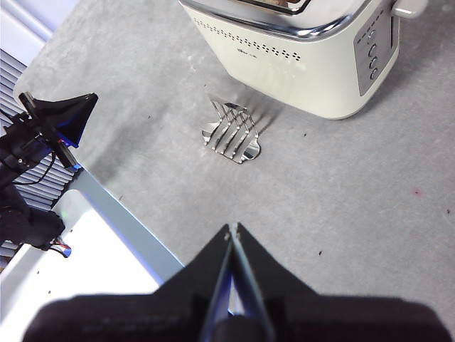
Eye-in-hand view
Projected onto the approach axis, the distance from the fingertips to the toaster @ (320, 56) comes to 23.1 centimetres.
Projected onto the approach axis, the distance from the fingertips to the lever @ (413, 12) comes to 23.8 centimetres.
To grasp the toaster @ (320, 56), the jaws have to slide right.
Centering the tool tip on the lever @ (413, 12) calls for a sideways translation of 17.3 centimetres right.
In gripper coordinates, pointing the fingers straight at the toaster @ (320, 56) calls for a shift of 8.5 centimetres right and 6.1 centimetres up.
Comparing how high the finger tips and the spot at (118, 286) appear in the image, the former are higher.
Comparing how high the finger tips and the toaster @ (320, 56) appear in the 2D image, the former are lower.
